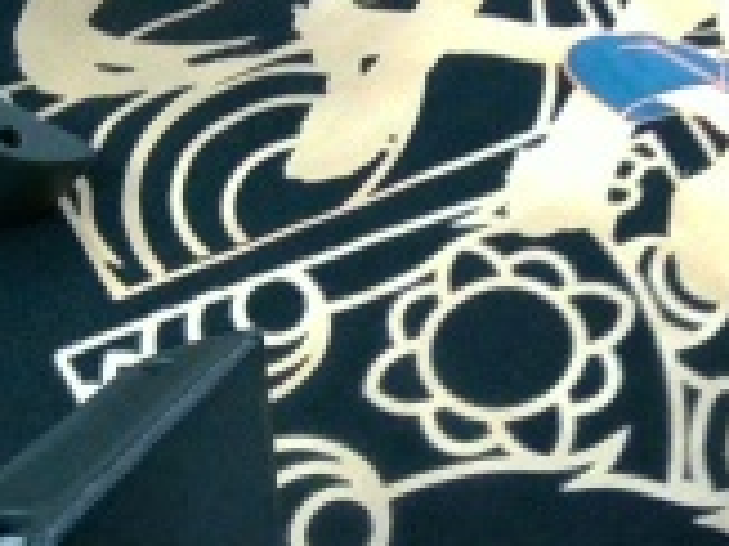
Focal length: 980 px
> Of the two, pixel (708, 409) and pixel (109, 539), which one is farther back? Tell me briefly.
Probably pixel (708, 409).
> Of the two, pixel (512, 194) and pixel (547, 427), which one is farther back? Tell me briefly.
Probably pixel (512, 194).
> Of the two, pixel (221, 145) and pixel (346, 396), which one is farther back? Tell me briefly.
Probably pixel (221, 145).
